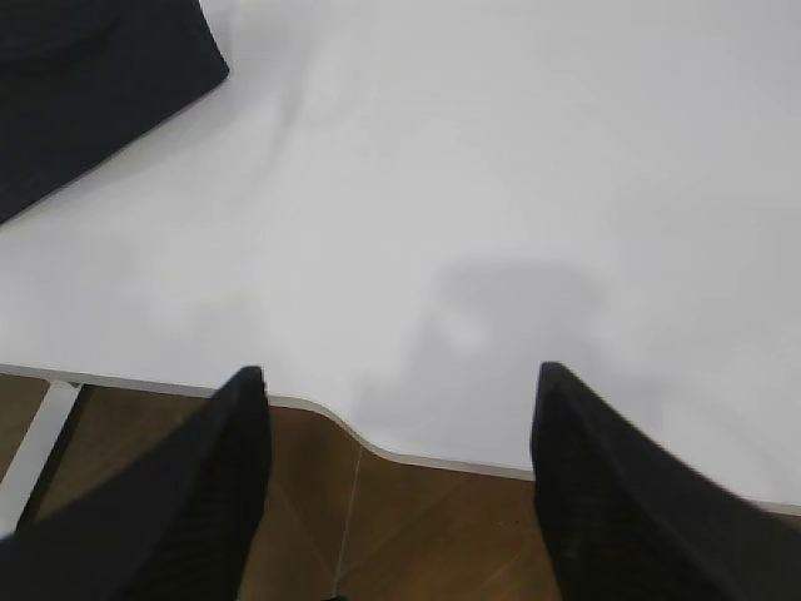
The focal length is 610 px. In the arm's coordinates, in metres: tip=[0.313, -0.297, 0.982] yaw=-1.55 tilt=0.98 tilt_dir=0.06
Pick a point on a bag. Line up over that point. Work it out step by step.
Bag: pixel (88, 88)
Spot straight below the gripper: (417, 565)
Error right in the picture ≈ -0.226 m
Error up in the picture ≈ 0.310 m
Picture right, in the arm's axes = (cos(yaw), sin(yaw)) = (cos(-1.55), sin(-1.55)) = (0.021, -1.000)
Picture up, in the arm's axes = (-sin(yaw), cos(yaw)) = (1.000, 0.021)
Move = error right * picture right + error up * picture up = -0.226 * (0.021, -1.000) + 0.310 * (1.000, 0.021) = (0.305, 0.233) m
Target = tip + move = (0.313, -0.297) + (0.305, 0.233) = (0.618, -0.064) m
Distance to move = sqrt(0.305^2 + 0.233^2) = 0.384 m
Lined up before the move (within 0.02 m)? 0.384 >= 0.02, so no
